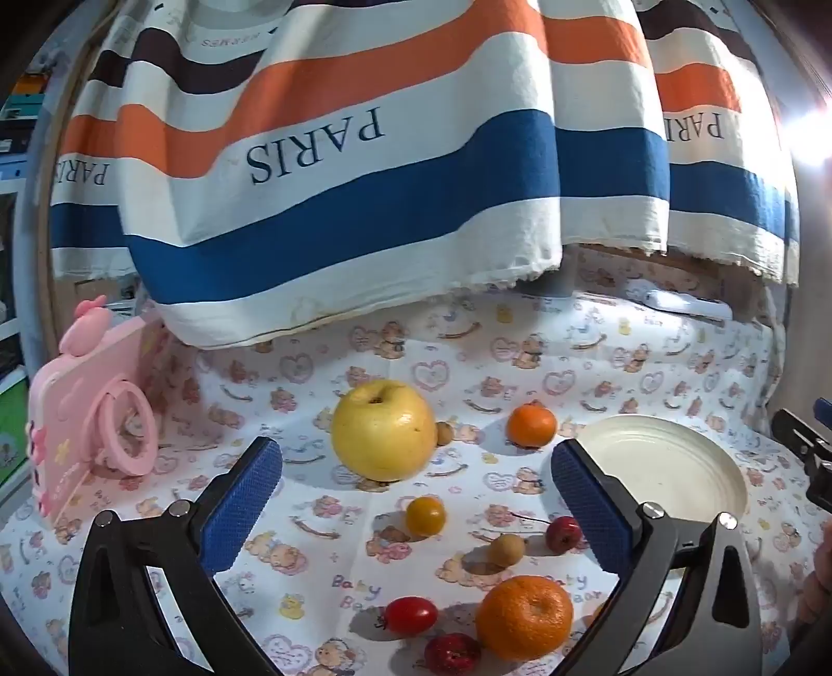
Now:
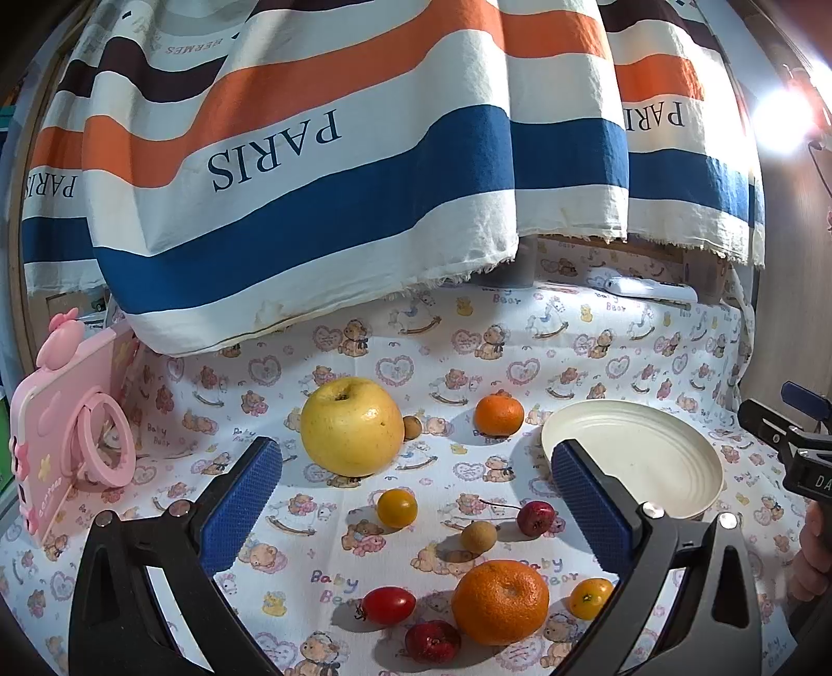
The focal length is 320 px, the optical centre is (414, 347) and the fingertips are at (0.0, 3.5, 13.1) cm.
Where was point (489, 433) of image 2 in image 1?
[521, 443]
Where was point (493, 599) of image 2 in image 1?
[520, 616]
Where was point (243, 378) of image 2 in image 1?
[273, 374]
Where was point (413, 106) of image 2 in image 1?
[459, 107]
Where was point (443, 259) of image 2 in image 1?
[489, 265]
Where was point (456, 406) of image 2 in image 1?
[489, 414]
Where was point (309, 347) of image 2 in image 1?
[343, 347]
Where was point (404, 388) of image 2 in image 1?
[439, 393]
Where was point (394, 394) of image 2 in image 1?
[429, 399]
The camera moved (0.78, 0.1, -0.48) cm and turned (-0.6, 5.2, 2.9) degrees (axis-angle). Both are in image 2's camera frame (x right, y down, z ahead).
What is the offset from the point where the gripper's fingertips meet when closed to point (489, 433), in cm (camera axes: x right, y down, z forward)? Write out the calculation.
In image 1: (521, 443)
Lens distortion: small
Without the rotation = (521, 443) rotated by (0.6, -5.2, -2.9) degrees = (494, 432)
Shift in x = 494 − 489 = 5 px, too small to triangulate
Depth by eye ≈ 29.9 cm
Right of the camera ≈ 7.4 cm
Down from the camera ≈ 8.4 cm
From the fingertips = (right, down, depth) − fingertips = (7.4, 8.4, 29.9) − (0.0, 3.5, 13.1) = (7.4, 4.9, 16.8) cm
Between the fingers? no
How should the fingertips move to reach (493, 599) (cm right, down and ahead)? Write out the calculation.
In image 1: (520, 616)
Lens distortion: too large to triangulate
Depth by eye ≈ 11.0 cm
Right of the camera ≈ 3.7 cm
Down from the camera ≈ 11.6 cm
From the fingertips = (right, down, depth) − fingertips = (3.7, 11.6, 11.0) − (0.0, 3.5, 13.1) = (3.7, 8.1, -2.1) cm
Between the fingers? no
